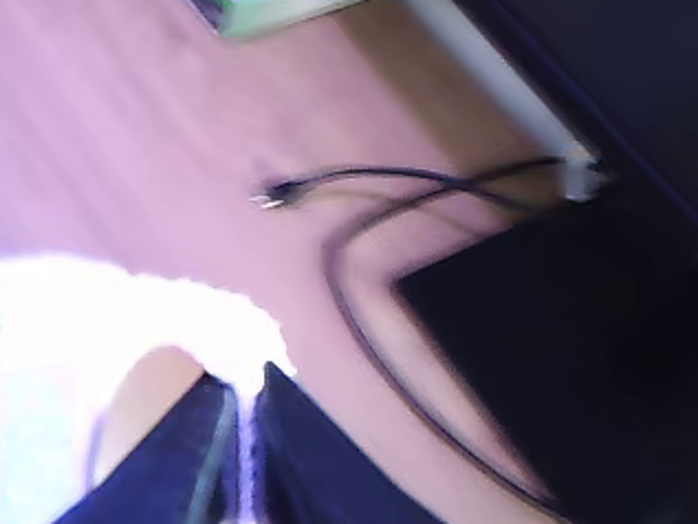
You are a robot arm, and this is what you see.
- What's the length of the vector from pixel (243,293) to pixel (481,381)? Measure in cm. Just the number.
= 11.3
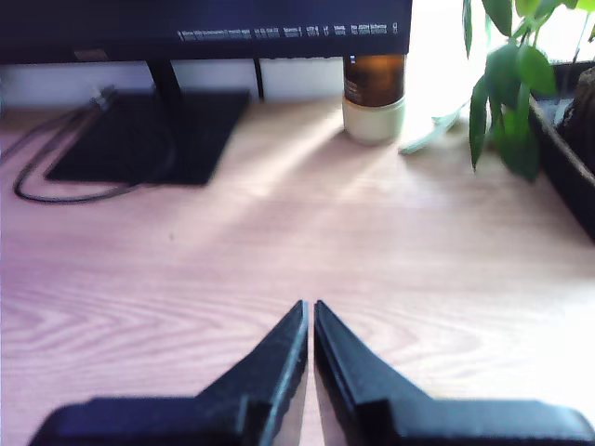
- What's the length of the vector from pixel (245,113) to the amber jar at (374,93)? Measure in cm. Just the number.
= 17.1
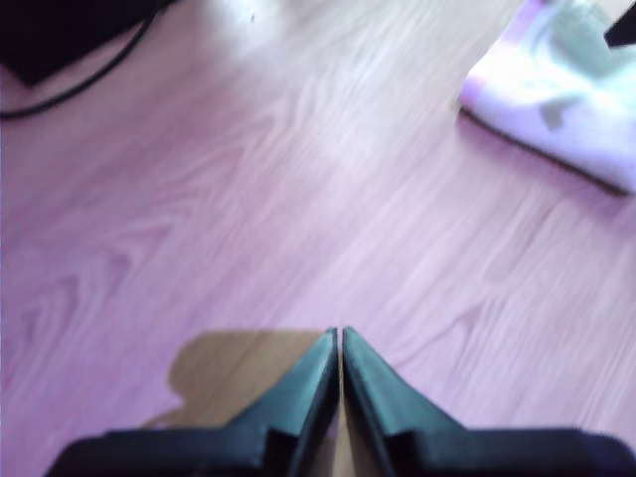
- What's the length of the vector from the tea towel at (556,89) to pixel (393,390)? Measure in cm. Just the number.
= 27.1
